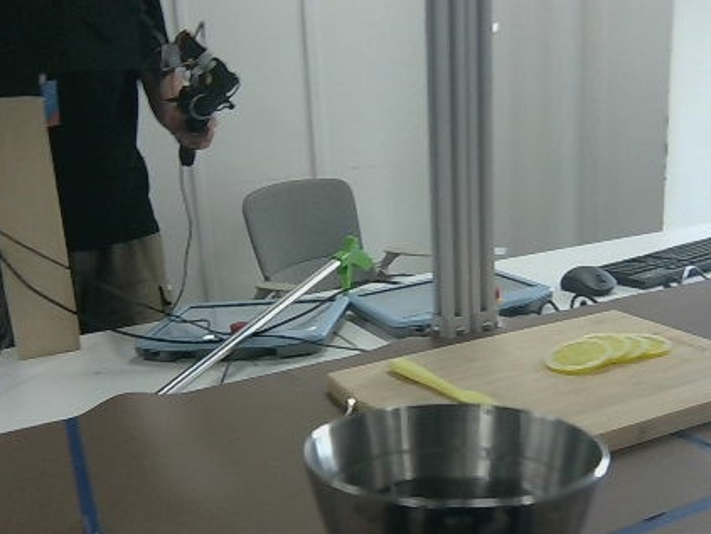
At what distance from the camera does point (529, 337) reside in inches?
29.61

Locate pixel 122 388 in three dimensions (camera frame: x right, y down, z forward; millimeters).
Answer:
(-317, 166, 1073)

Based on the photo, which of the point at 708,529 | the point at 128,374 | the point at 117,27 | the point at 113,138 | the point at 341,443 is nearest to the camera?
the point at 341,443

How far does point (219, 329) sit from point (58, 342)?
271mm

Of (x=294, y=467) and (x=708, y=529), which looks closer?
(x=708, y=529)

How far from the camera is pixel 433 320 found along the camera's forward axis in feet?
2.675

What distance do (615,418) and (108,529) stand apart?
35.6 cm

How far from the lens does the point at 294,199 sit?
2.398 metres

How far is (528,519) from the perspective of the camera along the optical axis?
0.499ft

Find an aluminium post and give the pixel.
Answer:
(460, 106)

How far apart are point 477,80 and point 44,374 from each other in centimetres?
77.6

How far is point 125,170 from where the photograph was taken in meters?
1.592

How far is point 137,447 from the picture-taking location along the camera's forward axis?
2.042 ft

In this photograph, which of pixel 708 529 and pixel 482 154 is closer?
pixel 708 529

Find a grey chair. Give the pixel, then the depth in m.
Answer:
(295, 224), 2.403 m

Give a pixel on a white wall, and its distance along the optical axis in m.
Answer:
(307, 37), 2.684 m

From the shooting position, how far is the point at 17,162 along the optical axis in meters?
1.210

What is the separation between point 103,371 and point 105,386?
7.1 cm

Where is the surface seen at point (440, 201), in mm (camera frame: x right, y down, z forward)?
(84, -65, 776)

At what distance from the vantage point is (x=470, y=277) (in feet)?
2.620
